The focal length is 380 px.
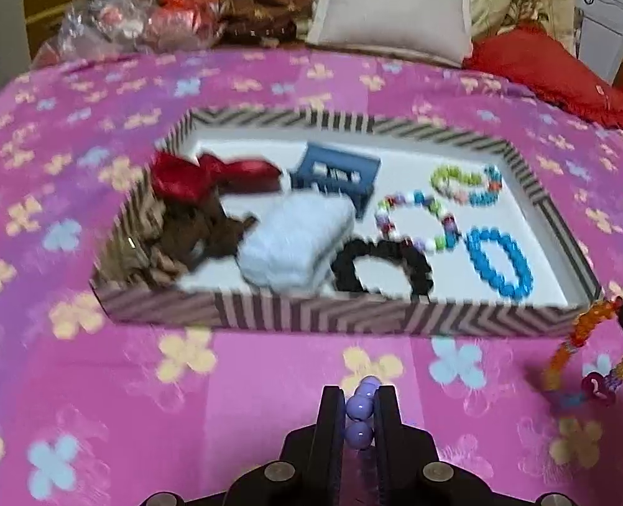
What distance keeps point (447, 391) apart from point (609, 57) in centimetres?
146.3

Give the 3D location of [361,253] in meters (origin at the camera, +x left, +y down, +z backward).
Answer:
(-0.034, 0.001, -0.258)

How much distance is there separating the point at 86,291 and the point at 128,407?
0.326 feet

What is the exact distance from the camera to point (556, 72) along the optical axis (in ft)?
2.112

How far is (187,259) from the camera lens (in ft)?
0.840

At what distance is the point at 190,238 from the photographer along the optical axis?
0.232 meters

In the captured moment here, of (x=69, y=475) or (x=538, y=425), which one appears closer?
(x=69, y=475)

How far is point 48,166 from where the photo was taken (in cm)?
36.2

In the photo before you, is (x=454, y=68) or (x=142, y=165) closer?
(x=142, y=165)

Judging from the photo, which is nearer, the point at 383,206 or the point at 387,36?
the point at 383,206

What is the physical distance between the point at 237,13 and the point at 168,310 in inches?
32.60

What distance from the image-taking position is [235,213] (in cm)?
29.5

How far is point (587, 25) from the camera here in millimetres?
871

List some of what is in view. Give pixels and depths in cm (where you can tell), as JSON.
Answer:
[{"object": "brown scrunchie", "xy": [203, 234], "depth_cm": 23.4}, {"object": "red bow", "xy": [212, 174], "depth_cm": 27.9}, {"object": "black scrunchie", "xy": [383, 271], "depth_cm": 25.9}, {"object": "shallow tray", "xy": [299, 314], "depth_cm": 20.5}, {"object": "pale blue band", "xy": [296, 246]}, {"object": "orange bracelet", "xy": [579, 345]}]

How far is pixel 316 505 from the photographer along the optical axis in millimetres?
67

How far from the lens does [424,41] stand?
2.609ft

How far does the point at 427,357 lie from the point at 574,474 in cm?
11.9

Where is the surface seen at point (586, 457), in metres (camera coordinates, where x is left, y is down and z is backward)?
(-0.162, 0.119, -0.160)
